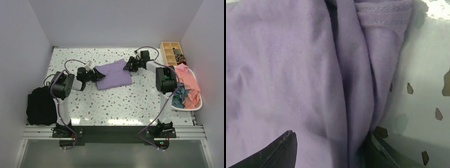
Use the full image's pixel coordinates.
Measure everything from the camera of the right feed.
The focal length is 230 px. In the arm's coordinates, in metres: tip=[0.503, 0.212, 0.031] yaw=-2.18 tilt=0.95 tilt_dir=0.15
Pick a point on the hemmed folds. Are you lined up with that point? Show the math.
Hemmed folds: at (383, 17)
Going straight down, the gripper lands at: (330, 134)
Gap right in the picture ≈ 0.032 m
Gap up in the picture ≈ 0.069 m
Picture right, in the arm's axes = (cos(yaw), sin(yaw)) = (cos(-2.18), sin(-2.18)) = (-0.572, -0.820)
Picture up, in the arm's axes = (-sin(yaw), cos(yaw)) = (0.820, -0.572)
Move = gap right * picture right + gap up * picture up = 0.032 * (-0.572, -0.820) + 0.069 * (0.820, -0.572) = (0.038, -0.066) m
New position = tip + move = (0.503, 0.212) + (0.038, -0.066) = (0.541, 0.146) m
Length of the move = sqrt(0.038^2 + (-0.066)^2) = 0.076 m
Lined up (within 0.02 m)? 0.076 >= 0.02, so no
